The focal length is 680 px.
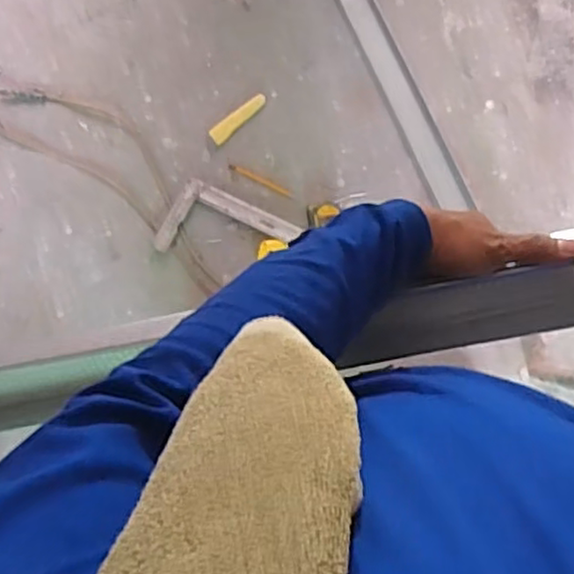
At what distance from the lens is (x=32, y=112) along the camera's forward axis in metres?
1.33

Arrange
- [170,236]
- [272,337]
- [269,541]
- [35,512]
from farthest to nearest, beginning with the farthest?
[170,236] > [272,337] > [35,512] > [269,541]

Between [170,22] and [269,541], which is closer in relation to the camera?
[269,541]

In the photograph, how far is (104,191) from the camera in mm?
1313

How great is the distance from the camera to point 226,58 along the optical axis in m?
1.35

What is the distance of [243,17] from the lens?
1.34 meters

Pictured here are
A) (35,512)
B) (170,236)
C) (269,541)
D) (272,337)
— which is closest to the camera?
(269,541)

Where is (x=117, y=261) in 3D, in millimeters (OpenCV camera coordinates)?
(-327, -52, 1327)

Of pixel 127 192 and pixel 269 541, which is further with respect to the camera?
pixel 127 192

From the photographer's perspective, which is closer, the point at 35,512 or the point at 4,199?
the point at 35,512

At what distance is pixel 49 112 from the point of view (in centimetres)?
133.6

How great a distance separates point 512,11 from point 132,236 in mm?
880

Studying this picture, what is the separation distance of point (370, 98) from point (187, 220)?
1.418 feet

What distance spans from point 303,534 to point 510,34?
1.33 metres

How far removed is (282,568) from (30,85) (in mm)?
1360

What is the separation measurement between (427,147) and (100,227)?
25.69 inches

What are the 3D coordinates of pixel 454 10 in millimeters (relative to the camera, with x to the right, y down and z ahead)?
(339, -560, 1317)

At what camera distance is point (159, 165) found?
1.32m

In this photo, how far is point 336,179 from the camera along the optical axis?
4.330 feet

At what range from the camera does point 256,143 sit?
1.33 metres

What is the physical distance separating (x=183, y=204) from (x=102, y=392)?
3.334ft

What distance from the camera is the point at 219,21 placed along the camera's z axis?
4.420 feet

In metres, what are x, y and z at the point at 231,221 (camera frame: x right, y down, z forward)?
(-0.107, -0.129, 1.311)
